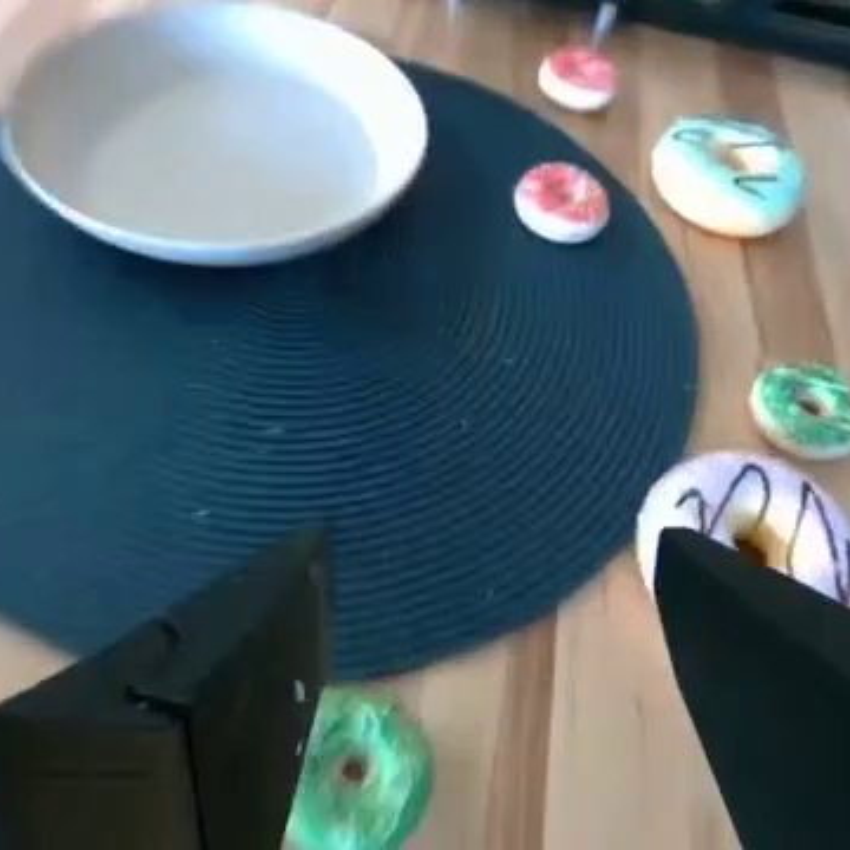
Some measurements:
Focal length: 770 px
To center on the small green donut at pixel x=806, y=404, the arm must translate right.
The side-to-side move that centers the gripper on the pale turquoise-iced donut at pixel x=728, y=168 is one hundred forty-four millimetres to the right.
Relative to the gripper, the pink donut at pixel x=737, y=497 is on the right.
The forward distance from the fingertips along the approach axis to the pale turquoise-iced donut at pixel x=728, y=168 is three hundred forty-two millimetres.
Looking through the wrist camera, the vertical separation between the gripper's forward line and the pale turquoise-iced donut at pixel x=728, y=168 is forty-nine millimetres up.
